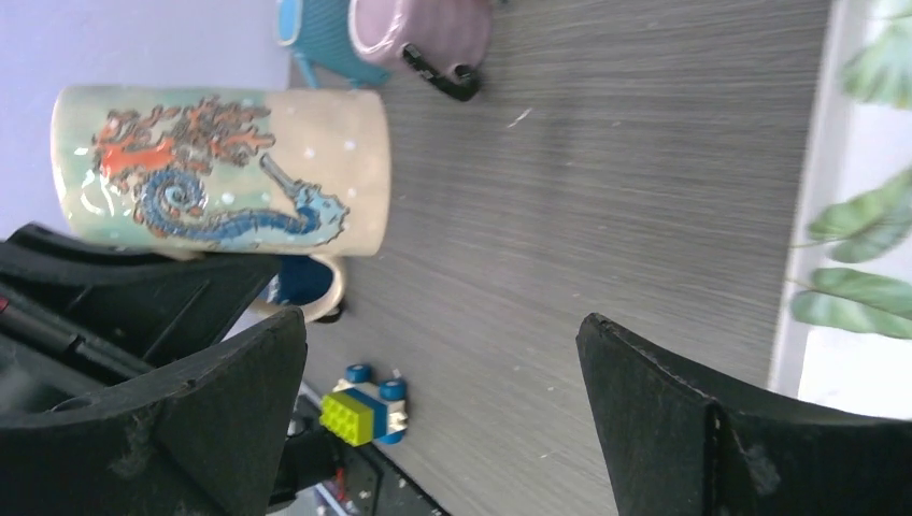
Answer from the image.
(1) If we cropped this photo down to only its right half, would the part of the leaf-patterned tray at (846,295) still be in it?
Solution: Yes.
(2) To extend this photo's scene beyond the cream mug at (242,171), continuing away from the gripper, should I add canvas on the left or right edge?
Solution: Left.
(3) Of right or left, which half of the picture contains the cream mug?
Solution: Left.
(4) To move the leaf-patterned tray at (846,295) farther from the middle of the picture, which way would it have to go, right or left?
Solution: Right.
